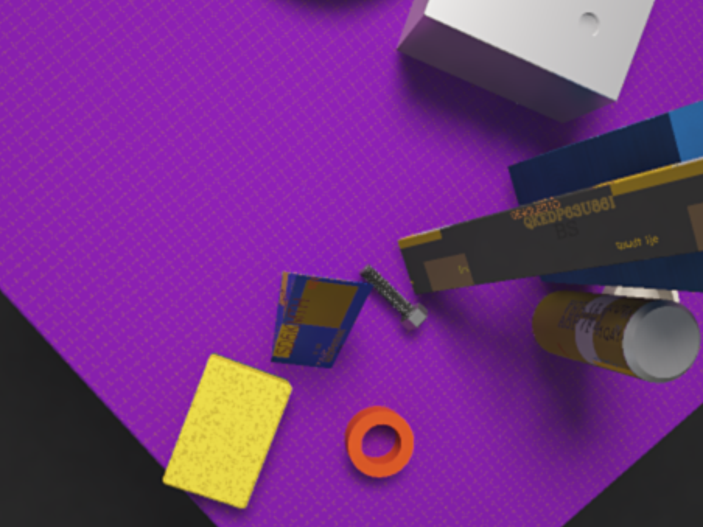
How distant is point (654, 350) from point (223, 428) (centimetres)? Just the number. 29.4
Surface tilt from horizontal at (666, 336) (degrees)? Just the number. 0
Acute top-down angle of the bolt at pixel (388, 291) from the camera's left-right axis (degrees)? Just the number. 43
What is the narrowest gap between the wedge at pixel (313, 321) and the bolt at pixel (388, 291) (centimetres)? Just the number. 1.1
